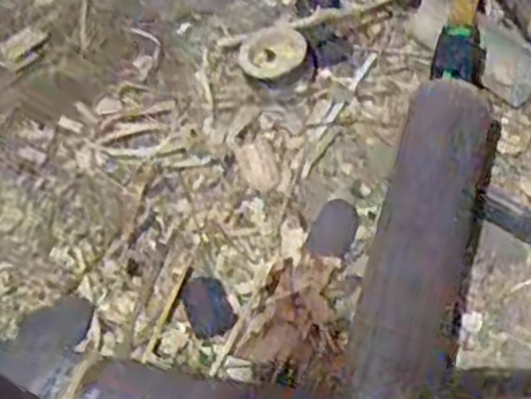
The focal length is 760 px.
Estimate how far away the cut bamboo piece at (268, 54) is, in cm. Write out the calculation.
Edge pixels: (238, 54), (307, 54)
Real span ≈ 7.4 cm
Span in pixels = 307 − 238 = 69 px
Distance = focal length × real span ÷ span in pixels = 760 × 7.4 ÷ 69 = 81.5 cm
